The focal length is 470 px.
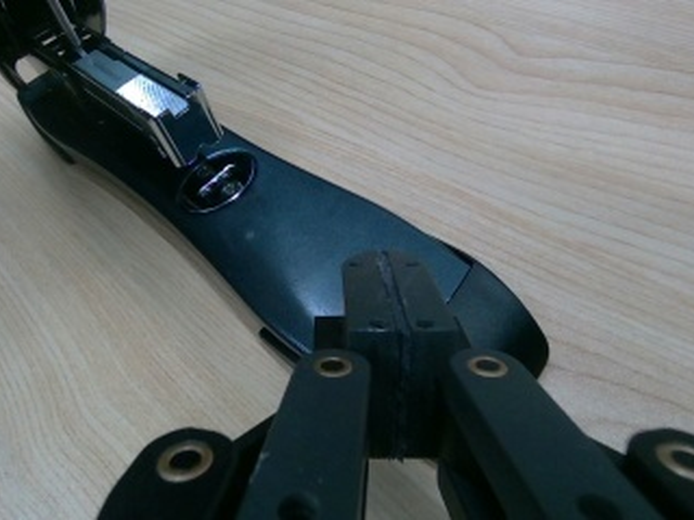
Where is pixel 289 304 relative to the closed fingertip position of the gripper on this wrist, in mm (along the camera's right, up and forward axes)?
(-22, -5, 11)

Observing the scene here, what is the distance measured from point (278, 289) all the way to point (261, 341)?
19mm

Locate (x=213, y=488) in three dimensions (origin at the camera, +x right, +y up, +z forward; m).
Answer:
(-0.015, -0.025, 0.051)

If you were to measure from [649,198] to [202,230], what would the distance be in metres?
0.133

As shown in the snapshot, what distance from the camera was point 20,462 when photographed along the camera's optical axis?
127 mm

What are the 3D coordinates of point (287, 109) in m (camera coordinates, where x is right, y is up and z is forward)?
(-0.025, 0.062, 0.194)

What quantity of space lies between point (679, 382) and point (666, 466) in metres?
0.070

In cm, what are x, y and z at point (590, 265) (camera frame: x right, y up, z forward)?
(6.7, -0.2, 13.0)

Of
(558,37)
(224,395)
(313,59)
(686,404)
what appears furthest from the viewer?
(313,59)

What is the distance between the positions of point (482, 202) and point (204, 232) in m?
0.086

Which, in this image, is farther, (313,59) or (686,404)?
(313,59)

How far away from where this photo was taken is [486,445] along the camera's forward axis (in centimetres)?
5.7

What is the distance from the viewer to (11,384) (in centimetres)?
14.2

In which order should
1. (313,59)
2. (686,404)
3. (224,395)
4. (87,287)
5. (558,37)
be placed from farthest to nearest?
(313,59)
(558,37)
(87,287)
(224,395)
(686,404)

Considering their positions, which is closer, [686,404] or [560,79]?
[686,404]

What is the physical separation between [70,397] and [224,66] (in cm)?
16.0

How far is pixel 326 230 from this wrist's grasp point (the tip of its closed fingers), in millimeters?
29

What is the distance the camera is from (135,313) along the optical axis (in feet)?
0.488

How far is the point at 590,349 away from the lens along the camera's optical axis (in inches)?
4.61

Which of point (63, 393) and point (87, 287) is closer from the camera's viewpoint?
point (63, 393)

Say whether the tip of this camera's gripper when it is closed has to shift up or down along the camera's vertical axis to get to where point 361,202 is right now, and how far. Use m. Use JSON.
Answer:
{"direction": "up", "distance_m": 0.023}

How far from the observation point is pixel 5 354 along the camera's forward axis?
149 millimetres

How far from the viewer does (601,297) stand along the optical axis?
0.124 m

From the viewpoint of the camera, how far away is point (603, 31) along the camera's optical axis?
0.186 metres

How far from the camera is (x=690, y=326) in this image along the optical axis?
11.6 centimetres

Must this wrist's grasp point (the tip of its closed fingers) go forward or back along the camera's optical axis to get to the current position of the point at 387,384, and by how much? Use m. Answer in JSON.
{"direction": "back", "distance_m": 0.036}

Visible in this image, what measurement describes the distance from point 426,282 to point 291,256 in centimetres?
5.3
